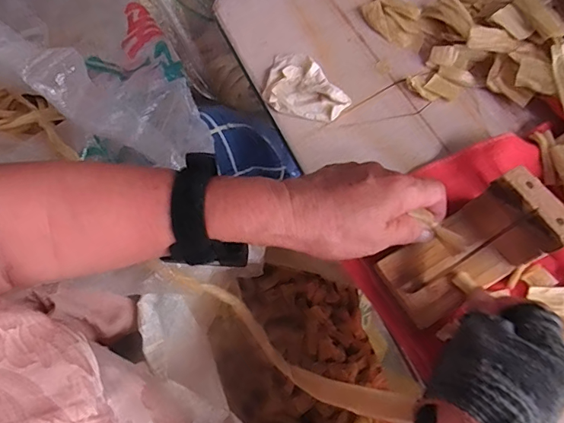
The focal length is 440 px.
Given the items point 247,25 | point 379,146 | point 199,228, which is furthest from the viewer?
point 247,25

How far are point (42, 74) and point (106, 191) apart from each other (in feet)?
0.553

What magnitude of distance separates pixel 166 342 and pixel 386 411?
0.691 feet

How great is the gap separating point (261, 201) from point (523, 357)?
0.182 metres

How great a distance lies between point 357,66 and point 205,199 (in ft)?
0.824

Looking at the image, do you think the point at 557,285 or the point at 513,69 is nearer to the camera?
the point at 557,285

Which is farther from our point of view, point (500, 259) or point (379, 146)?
point (379, 146)

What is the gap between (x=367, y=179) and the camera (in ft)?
0.972

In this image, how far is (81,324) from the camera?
1.265ft

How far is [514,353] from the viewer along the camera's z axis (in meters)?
0.273

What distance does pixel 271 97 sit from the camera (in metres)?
0.415

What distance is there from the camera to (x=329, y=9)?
0.468 metres

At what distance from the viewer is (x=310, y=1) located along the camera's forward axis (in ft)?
1.547

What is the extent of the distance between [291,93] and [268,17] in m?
0.106

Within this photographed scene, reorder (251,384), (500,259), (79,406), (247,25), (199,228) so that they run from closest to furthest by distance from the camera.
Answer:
(79,406), (199,228), (500,259), (247,25), (251,384)

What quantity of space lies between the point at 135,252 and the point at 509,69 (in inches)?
14.51

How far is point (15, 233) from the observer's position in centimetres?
25.3

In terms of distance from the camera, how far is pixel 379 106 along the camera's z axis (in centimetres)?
42.5

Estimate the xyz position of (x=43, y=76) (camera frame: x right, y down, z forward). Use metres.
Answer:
(-0.204, -0.116, 0.362)

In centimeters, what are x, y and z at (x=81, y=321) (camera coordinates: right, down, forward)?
(-18.2, 10.0, 38.5)

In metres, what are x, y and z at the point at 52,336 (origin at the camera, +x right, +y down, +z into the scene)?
(-0.115, 0.062, 0.210)

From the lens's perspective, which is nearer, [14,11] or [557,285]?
[557,285]

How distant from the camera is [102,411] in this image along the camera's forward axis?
0.202 meters
